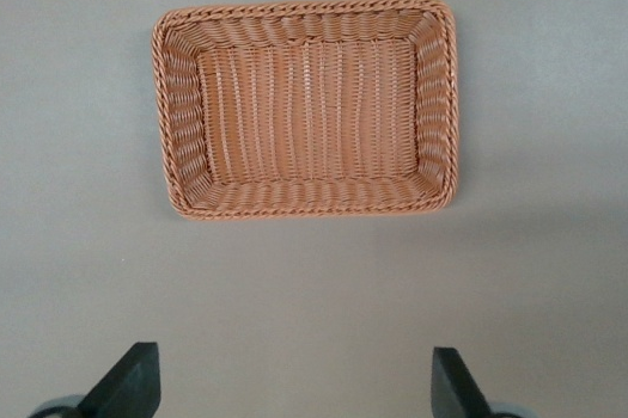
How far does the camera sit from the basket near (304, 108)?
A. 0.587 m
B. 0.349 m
A. 0.587 m
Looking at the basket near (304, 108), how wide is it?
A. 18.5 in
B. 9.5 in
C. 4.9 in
B. 9.5 in
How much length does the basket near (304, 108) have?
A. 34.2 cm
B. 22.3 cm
A. 34.2 cm
